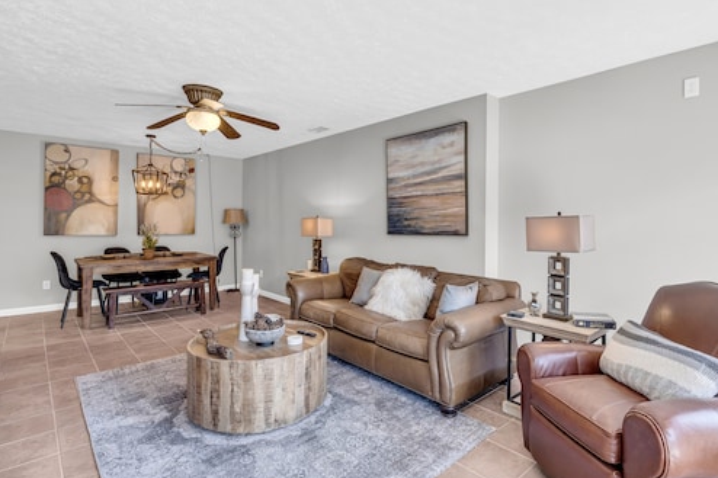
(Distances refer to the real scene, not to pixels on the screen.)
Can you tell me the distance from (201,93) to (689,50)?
12.1ft

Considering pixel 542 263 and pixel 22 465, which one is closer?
pixel 22 465

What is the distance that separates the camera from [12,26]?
2.53m

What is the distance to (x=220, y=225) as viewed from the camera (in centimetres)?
735

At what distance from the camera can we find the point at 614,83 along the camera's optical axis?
2.83m

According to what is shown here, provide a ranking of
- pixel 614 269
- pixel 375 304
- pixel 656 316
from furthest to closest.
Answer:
pixel 375 304
pixel 614 269
pixel 656 316

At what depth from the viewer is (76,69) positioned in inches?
125

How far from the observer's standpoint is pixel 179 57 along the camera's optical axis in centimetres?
287

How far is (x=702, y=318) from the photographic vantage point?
1.85 m

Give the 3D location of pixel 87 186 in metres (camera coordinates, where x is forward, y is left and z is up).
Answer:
(6.01, 3.84, 0.76)

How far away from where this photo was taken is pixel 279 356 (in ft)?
8.18

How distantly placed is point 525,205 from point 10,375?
4.52 meters

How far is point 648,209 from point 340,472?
266 cm

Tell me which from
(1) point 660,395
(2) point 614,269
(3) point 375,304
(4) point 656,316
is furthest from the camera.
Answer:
(3) point 375,304

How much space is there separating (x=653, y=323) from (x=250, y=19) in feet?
9.41

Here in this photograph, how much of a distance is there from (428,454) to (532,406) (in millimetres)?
637

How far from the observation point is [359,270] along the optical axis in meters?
4.23

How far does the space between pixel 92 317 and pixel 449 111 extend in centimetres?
517

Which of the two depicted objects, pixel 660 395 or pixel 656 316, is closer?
pixel 660 395

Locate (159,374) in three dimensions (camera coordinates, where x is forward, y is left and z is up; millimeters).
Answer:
(3461, 1627, -1108)

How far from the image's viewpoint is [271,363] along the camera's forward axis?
244 centimetres

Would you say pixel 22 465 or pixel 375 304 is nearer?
pixel 22 465

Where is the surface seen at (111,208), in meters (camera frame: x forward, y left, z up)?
(6.21, 3.63, 0.46)
